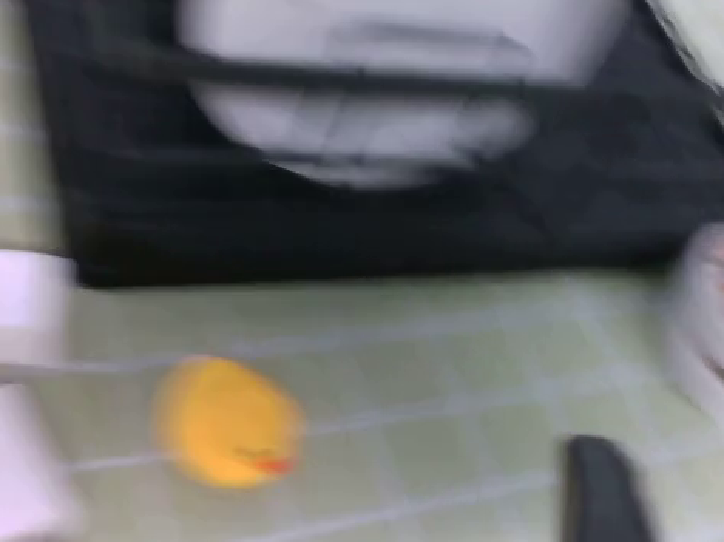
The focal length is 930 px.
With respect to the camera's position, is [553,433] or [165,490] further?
[553,433]

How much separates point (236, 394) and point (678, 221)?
0.904 feet

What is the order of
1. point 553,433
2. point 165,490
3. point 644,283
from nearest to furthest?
point 165,490 → point 553,433 → point 644,283

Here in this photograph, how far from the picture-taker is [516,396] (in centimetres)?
44.4

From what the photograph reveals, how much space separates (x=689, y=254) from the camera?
0.517 meters

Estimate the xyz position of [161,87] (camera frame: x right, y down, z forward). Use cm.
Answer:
(-9.6, -8.8, 45.2)

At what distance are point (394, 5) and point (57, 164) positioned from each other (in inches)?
6.66

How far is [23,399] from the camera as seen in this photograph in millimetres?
368

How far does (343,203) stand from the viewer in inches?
17.97

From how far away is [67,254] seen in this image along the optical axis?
40.9 centimetres

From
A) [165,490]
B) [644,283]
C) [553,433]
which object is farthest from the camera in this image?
[644,283]

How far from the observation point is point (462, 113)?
0.436 meters

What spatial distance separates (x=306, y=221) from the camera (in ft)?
1.451

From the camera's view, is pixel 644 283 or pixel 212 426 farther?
pixel 644 283

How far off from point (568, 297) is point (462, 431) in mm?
113

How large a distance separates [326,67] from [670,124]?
12.05 inches

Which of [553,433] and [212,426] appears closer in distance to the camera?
[212,426]

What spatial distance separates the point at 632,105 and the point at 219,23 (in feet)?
0.573

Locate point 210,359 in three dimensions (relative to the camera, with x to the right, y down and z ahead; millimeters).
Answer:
(-66, 38, 409)

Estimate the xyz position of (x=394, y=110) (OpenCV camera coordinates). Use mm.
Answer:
(15, -73, 423)

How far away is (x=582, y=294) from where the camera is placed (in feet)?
1.635

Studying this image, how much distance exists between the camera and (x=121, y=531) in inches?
13.93

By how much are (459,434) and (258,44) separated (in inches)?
7.55
